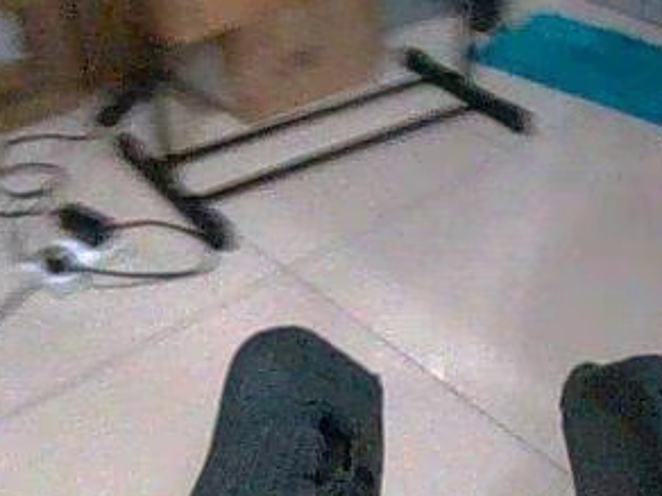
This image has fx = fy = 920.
The surface at (x=656, y=456) lies at roughly 7 centimetres from the camera.
In camera coordinates, the surface at (x=55, y=266) has a depth of 133 centimetres.
The segment joining the surface at (x=55, y=266) and the surface at (x=17, y=209) has a length of 23 centimetres.
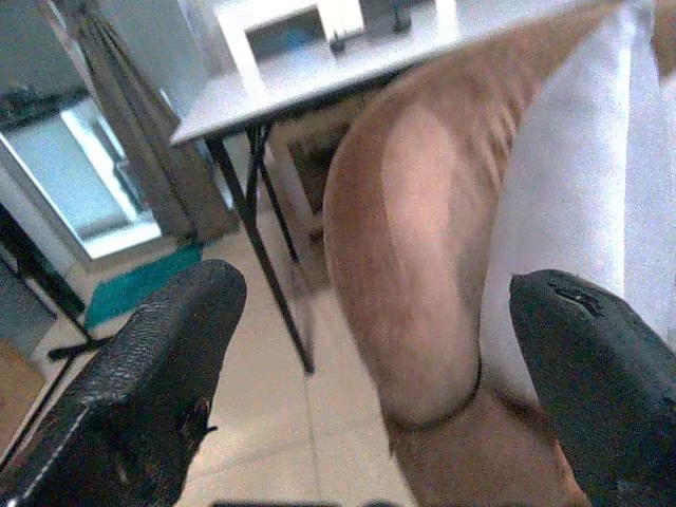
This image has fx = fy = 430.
The surface at (x=620, y=220) lies at roughly 37 centimetres from the camera.
In camera coordinates, the surface at (x=263, y=76) has a depth of 104 centimetres.
The segment joining the surface at (x=659, y=181) and the surface at (x=156, y=445) has a length of 47 centimetres.
